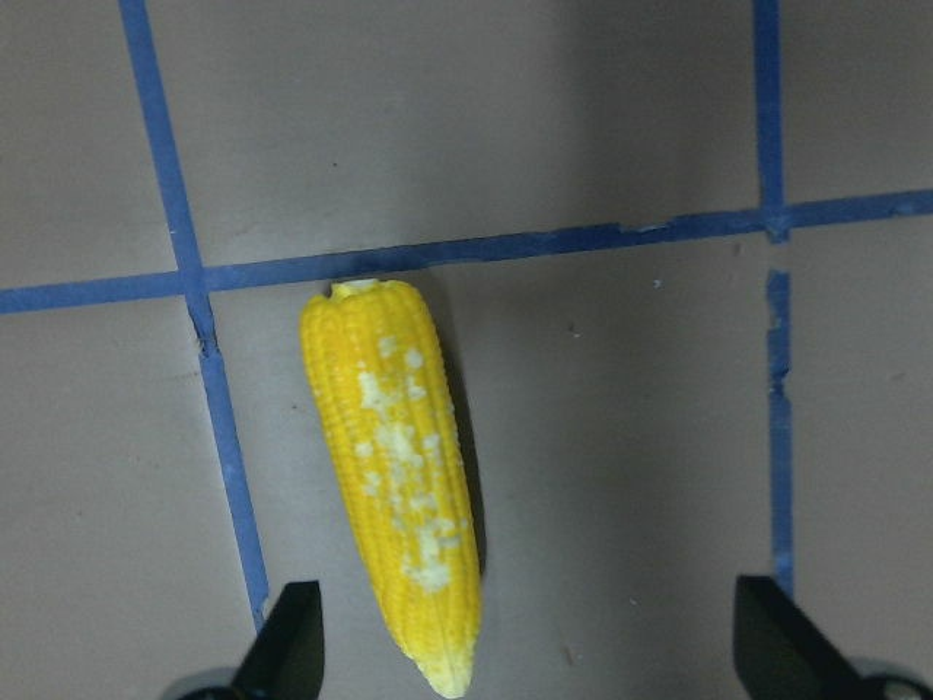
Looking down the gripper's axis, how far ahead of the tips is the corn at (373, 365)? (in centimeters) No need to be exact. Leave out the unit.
8
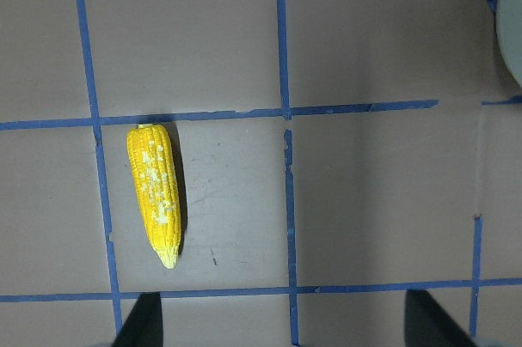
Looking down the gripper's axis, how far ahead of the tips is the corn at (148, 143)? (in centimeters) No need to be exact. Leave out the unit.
30
